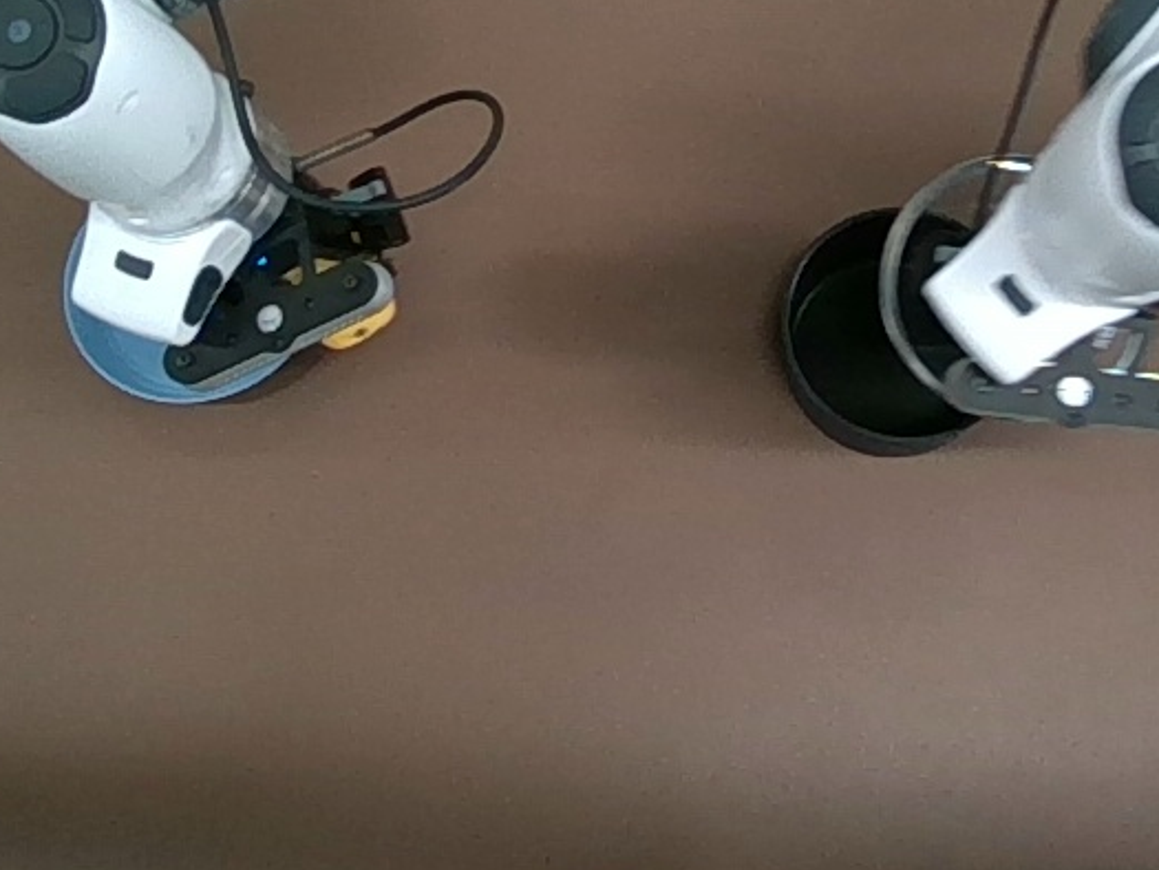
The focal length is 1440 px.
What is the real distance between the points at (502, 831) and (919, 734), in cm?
29.4
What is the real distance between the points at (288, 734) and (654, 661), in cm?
25.9
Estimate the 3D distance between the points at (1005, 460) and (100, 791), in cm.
67.8
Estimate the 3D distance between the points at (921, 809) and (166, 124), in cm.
68.4
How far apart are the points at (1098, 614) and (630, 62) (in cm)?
55.2
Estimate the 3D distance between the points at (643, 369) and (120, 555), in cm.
40.1
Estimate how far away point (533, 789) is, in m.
0.987
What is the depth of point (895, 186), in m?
1.131
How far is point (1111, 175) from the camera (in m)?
0.549
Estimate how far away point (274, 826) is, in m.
0.978
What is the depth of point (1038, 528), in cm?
104.8
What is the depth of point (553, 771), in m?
0.991
